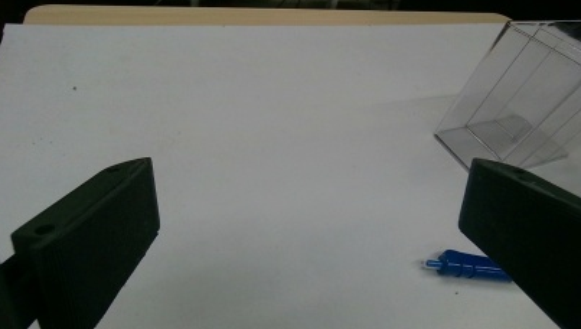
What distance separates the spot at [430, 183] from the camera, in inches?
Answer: 9.5 inches.
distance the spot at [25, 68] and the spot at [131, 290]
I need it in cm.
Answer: 22.1 centimetres.
